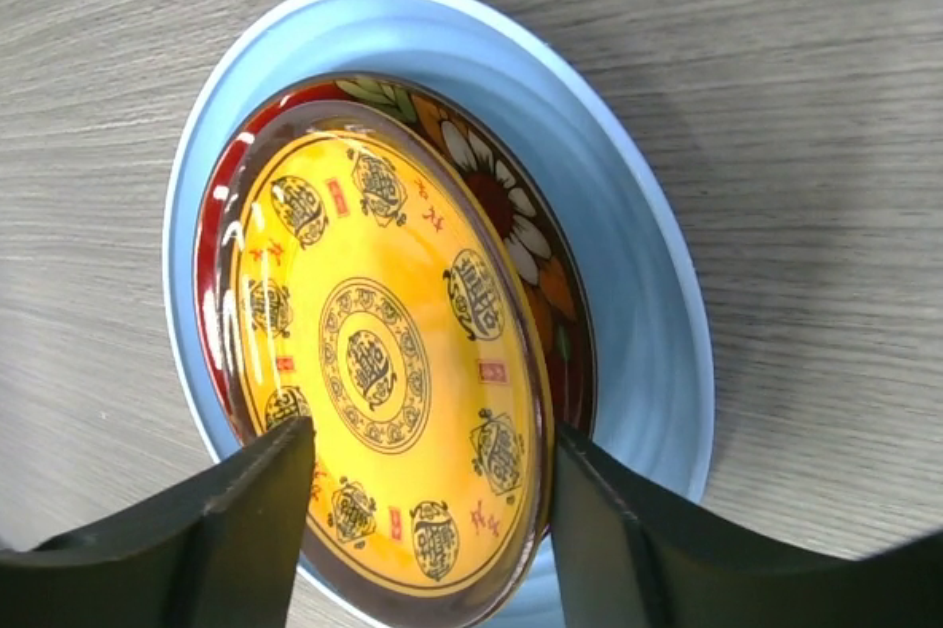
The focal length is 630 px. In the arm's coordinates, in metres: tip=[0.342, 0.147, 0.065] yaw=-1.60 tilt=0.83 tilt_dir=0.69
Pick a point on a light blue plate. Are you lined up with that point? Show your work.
Light blue plate: pixel (424, 34)
Going straight down, the gripper lands at: (436, 424)
Error right in the image ≈ -0.017 m
Error up in the image ≈ 0.093 m
Image right, in the arm's axes = (cos(yaw), sin(yaw)) = (cos(-1.60), sin(-1.60)) = (-0.029, -1.000)
Image up, in the arm's axes = (-sin(yaw), cos(yaw)) = (1.000, -0.029)
Move = error right × image right + error up × image up = -0.017 × (-0.029, -1.000) + 0.093 × (1.000, -0.029) = (0.093, 0.014) m
Goal = tip + move = (0.342, 0.147) + (0.093, 0.014) = (0.435, 0.161) m
Length of the move = √(0.093² + 0.014²) = 0.094 m
Lined up (within 0.02 m)? 0.094 ≥ 0.02, so no
